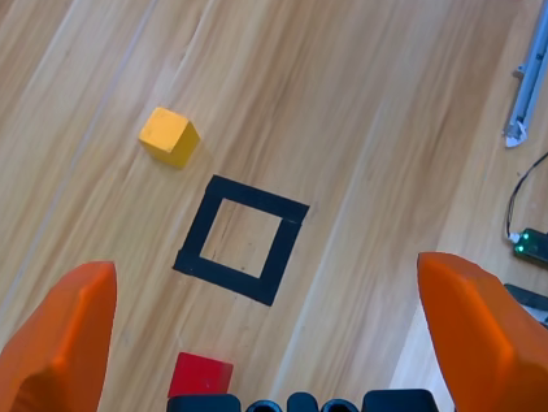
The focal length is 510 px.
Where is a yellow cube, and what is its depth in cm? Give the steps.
Pixel: (169, 138)
Opposite edges: (146, 124), (192, 150)
Apparent size = sqrt((192 - 146)**2 + (150 - 124)**2) = 53 px
Real size ~ 5.2 cm
Depth = focal length * real size / apparent size = 510 * 5.2 / 53 = 50.0 cm
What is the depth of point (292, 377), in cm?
44.5
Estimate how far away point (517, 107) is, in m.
0.452
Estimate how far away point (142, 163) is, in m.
0.531
